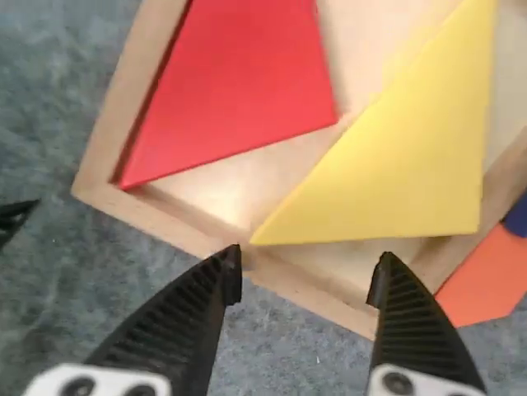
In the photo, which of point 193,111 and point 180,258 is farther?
point 180,258

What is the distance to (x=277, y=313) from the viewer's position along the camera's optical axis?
145mm

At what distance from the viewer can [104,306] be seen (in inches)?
5.70

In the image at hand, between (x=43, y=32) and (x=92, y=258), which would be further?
(x=92, y=258)

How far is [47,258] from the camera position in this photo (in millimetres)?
137

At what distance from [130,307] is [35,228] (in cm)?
4.5

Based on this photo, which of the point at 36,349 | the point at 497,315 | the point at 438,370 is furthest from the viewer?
the point at 36,349

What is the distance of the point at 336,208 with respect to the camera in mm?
117

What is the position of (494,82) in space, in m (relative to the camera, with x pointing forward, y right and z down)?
(0.108, 0.068, -0.032)

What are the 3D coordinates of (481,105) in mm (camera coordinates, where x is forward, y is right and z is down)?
(105, 62, -25)

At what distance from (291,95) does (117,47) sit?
0.053 meters

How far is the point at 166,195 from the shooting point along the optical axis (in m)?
0.125

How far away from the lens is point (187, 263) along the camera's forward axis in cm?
13.5

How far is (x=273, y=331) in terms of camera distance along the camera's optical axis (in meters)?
0.148

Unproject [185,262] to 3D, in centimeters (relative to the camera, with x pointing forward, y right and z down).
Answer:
(13.5, -2.7, 2.5)

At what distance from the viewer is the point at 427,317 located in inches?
3.53

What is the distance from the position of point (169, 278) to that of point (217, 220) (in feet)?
0.102

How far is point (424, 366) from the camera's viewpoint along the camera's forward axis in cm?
7.6

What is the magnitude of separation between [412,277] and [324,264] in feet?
0.115

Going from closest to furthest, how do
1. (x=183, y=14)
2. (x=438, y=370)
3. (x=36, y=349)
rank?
(x=438, y=370), (x=183, y=14), (x=36, y=349)

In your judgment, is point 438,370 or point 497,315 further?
point 497,315

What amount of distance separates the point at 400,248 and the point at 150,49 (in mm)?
102

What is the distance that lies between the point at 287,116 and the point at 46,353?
0.138 m
